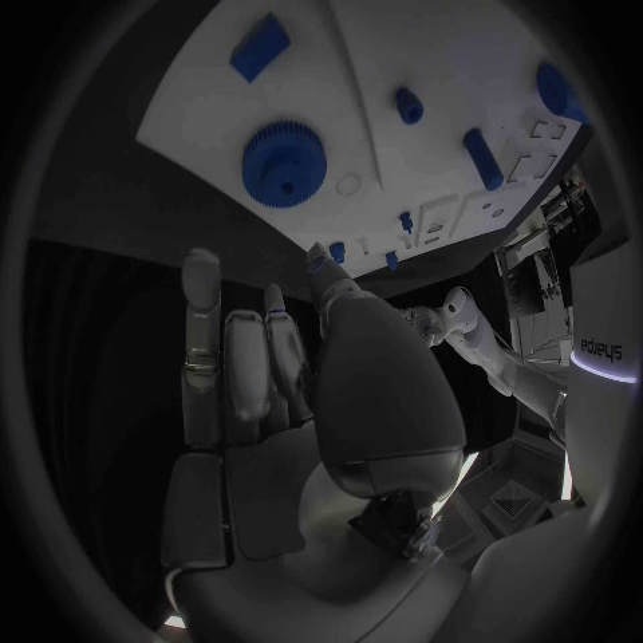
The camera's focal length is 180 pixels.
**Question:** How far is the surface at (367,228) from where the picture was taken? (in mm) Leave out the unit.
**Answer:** 219

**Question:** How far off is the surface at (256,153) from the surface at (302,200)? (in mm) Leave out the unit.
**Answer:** 47

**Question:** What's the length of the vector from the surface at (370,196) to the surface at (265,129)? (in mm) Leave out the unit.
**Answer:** 118

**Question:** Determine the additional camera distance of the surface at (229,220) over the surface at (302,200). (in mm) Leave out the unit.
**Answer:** 28

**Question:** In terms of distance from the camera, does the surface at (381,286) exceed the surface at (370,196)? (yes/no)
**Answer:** yes

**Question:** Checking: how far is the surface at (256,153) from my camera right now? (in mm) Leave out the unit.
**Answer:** 90

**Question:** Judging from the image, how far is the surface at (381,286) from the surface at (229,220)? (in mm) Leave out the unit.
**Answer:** 436

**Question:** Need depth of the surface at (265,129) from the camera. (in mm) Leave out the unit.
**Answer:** 85

